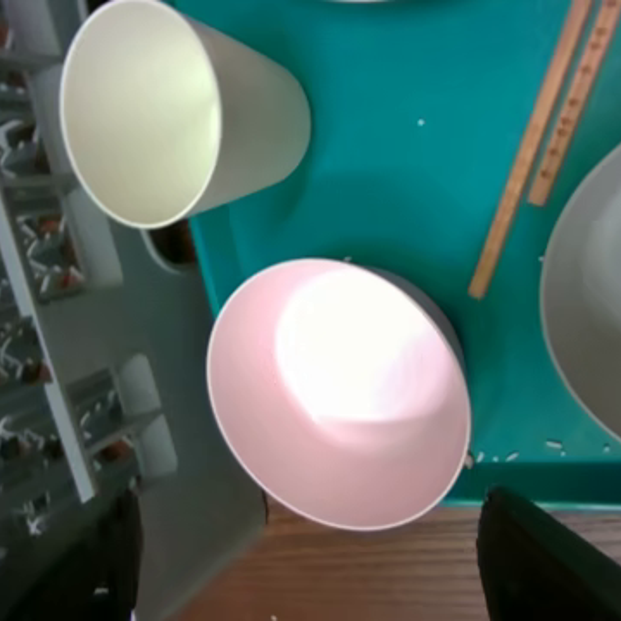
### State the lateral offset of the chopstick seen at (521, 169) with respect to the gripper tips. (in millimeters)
Right 83 millimeters.

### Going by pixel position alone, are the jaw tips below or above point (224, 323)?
Below.

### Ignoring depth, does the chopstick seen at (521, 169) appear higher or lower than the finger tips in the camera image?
Higher.

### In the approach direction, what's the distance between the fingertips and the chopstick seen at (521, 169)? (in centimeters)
Approximately 15.1 centimeters.

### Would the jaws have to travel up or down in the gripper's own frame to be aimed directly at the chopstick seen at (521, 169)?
Up.

